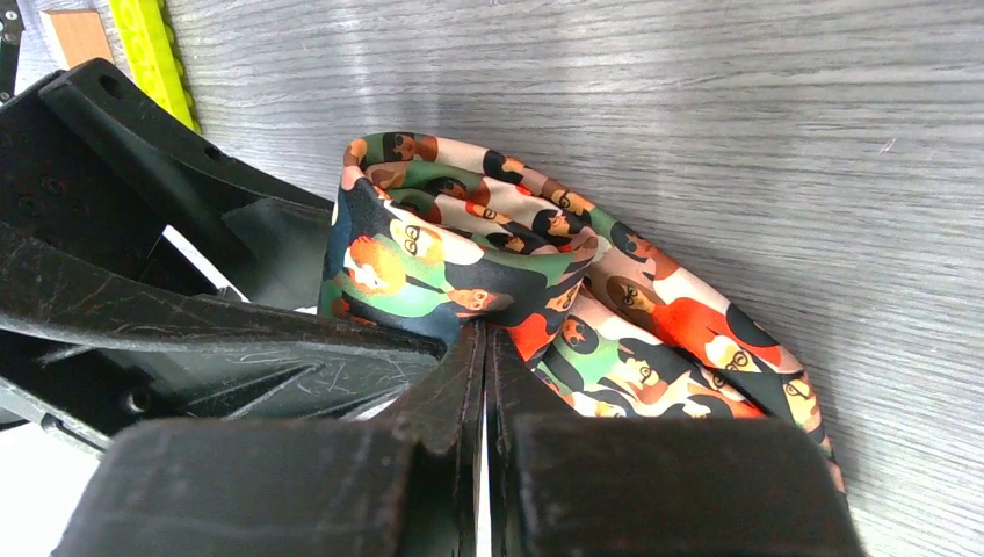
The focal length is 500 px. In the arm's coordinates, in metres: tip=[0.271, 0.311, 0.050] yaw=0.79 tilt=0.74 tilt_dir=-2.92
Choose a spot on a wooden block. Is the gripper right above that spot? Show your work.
Wooden block: at (73, 26)
Where the gripper would land: (551, 287)
Gap right in the picture: about -0.311 m
Gap up in the picture: about 0.074 m
Picture right, in the arm's axes = (cos(yaw), sin(yaw)) = (cos(0.79), sin(0.79)) = (0.704, 0.710)
Picture up, in the arm's axes = (-sin(yaw), cos(yaw)) = (-0.710, 0.704)
Move = gap right * picture right + gap up * picture up = -0.311 * (0.704, 0.710) + 0.074 * (-0.710, 0.704) = (-0.271, -0.169) m
New position = tip + move = (0.271, 0.311) + (-0.271, -0.169) = (0.000, 0.142) m
Length of the move = sqrt((-0.271)^2 + (-0.169)^2) = 0.319 m
Lined up (within 0.02 m)? 0.319 >= 0.02, so no
